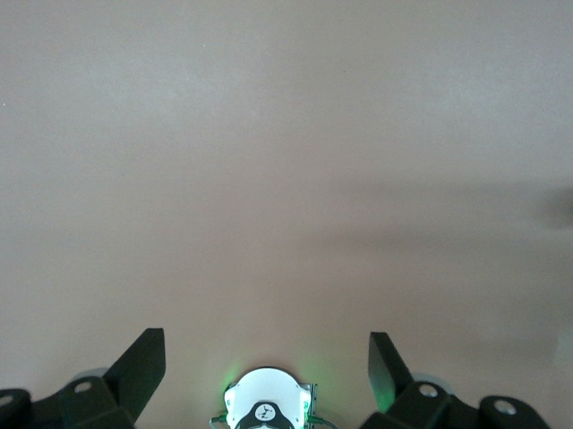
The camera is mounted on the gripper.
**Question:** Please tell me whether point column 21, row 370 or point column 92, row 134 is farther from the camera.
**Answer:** point column 21, row 370

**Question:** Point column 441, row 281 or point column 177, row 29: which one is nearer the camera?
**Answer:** point column 177, row 29

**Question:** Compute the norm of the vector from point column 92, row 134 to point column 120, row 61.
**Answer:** 138 mm

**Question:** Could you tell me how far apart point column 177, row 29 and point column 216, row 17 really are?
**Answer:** 68 mm

